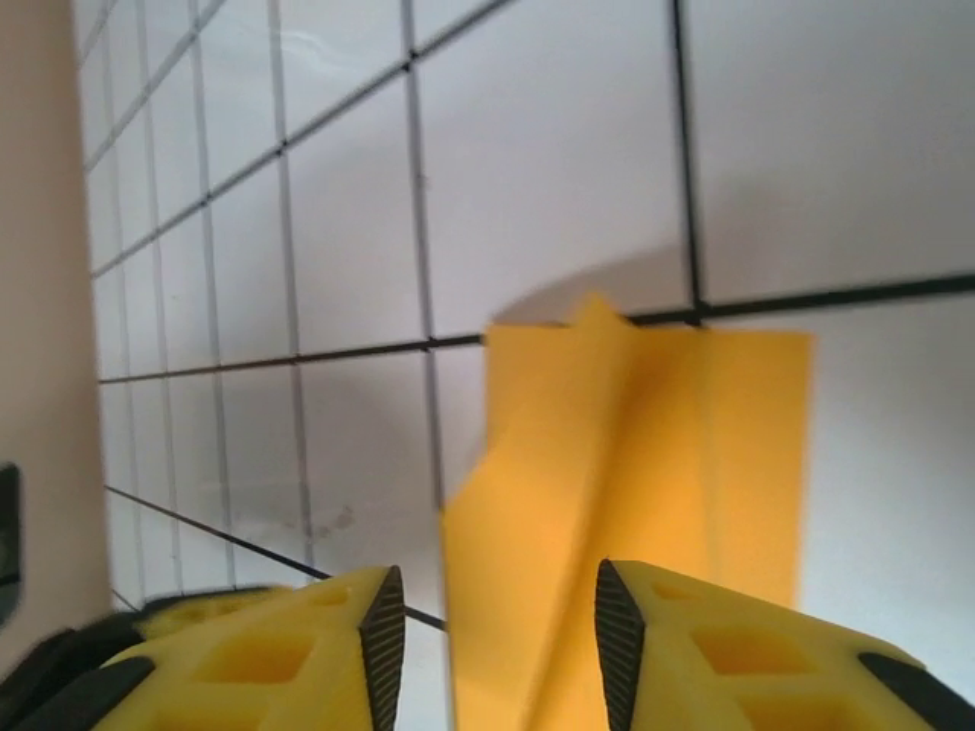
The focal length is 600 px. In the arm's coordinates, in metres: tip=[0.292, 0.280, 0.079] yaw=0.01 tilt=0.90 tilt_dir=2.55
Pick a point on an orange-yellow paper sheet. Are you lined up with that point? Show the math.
Orange-yellow paper sheet: pixel (645, 445)
Where the gripper would land, going straight down: (711, 513)
Error right in the image ≈ -0.017 m
Error up in the image ≈ 0.015 m
Image right, in the arm's axes = (cos(yaw), sin(yaw)) = (cos(0.01), sin(0.01)) = (1.000, 0.010)
Image up, in the arm's axes = (-sin(yaw), cos(yaw)) = (-0.010, 1.000)
Move = error right × image right + error up × image up = -0.017 × (1.000, 0.010) + 0.015 × (-0.010, 1.000) = (-0.017, 0.015) m
New position = tip + move = (0.292, 0.280) + (-0.017, 0.015) = (0.275, 0.295) m
Distance to move = √((-0.017)² + 0.015²) = 0.023 m
Lined up (within 0.02 m)? 0.023 ≥ 0.02, so no
